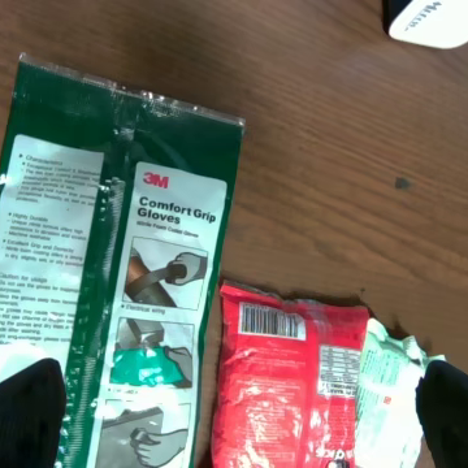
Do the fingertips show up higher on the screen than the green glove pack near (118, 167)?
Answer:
no
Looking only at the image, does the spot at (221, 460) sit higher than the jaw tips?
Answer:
no
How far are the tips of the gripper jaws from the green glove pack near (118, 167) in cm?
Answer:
18.9 centimeters
